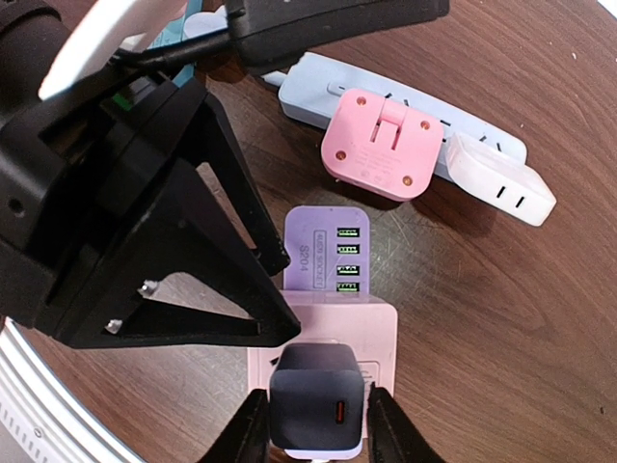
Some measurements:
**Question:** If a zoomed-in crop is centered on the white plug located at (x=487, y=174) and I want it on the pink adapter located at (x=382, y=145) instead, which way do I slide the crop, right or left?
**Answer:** Left

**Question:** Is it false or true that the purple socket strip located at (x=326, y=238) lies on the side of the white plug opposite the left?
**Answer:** False

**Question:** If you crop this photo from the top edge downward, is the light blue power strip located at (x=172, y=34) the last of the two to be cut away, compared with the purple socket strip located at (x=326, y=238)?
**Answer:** No

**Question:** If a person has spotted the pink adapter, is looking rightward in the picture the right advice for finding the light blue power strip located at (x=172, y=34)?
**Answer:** No

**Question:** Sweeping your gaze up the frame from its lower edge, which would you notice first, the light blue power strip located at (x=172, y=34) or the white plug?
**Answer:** The white plug

